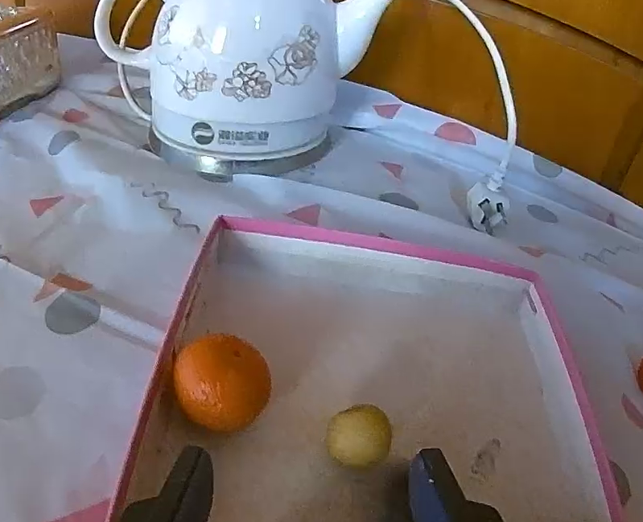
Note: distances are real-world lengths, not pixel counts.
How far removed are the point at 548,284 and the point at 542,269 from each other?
0.035 ft

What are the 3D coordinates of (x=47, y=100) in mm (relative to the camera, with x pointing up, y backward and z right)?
(173, -435, -276)

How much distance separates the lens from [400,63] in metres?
0.45

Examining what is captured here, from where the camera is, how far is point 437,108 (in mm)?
459

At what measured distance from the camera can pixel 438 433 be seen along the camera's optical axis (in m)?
0.20

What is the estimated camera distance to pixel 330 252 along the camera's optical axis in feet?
0.88

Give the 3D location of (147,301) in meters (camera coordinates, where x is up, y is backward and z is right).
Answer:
(-0.019, -0.241, -0.088)

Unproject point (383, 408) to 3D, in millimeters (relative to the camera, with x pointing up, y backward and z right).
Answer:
(-64, -210, 28)

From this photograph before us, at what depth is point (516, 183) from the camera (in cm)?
42.8

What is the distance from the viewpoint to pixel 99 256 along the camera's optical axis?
0.26m

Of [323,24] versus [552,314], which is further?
[323,24]

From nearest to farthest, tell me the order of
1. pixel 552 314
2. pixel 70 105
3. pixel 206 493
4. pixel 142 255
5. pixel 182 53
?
pixel 206 493 < pixel 552 314 < pixel 142 255 < pixel 182 53 < pixel 70 105

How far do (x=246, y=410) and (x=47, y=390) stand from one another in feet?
0.31

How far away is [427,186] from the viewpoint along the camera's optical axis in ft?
1.28

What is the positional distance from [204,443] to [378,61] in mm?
394

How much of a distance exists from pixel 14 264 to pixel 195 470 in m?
0.22

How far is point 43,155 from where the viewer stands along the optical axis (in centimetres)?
34.7

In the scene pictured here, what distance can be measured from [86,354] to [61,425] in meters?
0.04

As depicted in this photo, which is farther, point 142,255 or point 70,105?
point 70,105

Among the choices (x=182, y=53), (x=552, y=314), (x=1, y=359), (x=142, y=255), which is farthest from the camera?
(x=182, y=53)

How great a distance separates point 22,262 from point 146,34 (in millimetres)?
354

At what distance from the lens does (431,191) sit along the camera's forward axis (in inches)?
15.14

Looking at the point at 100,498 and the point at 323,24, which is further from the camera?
the point at 323,24
